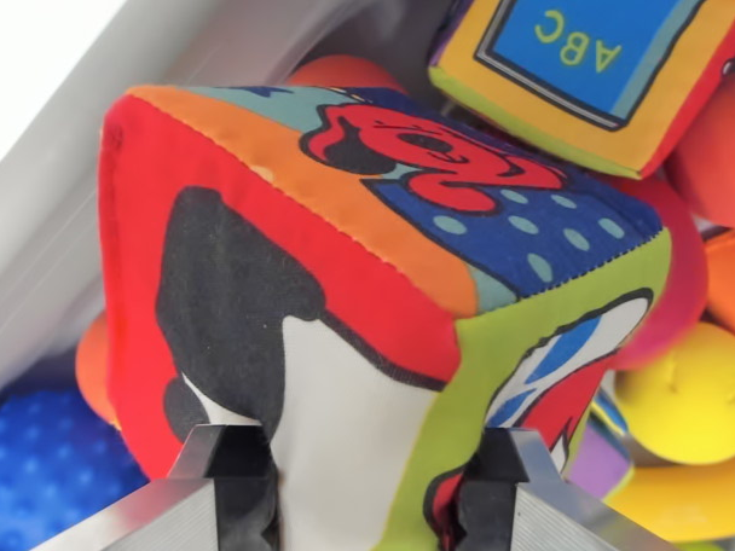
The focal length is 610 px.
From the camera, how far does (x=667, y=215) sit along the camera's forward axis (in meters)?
0.22

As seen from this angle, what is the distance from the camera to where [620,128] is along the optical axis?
0.633 feet

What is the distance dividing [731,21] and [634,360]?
0.12 meters

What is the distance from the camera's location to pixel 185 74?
173 mm

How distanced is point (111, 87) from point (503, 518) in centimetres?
13.9

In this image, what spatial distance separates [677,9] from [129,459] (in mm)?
266

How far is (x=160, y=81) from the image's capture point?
6.53 inches

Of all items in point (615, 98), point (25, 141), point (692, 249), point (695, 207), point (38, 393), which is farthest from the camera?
point (38, 393)

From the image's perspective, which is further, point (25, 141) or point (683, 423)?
point (683, 423)

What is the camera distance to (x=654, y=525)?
0.29m

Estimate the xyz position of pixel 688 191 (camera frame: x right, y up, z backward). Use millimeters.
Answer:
(124, 33, -238)

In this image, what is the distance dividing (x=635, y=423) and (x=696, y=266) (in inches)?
3.09

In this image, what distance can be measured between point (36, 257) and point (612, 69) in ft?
0.62

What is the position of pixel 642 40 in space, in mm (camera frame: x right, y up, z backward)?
(83, 71, -186)

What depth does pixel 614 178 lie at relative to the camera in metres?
0.22

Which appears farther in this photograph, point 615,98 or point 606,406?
point 606,406

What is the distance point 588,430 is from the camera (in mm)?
227

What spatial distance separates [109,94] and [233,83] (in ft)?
0.17

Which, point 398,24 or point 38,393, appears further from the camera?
point 38,393

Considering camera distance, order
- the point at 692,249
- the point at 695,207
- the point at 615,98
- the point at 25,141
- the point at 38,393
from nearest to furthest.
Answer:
the point at 25,141 < the point at 615,98 < the point at 692,249 < the point at 695,207 < the point at 38,393

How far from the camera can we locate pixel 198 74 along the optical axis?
180mm

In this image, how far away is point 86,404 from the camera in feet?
0.89

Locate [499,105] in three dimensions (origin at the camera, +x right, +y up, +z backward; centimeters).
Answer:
(4.2, 5.3, -19.3)
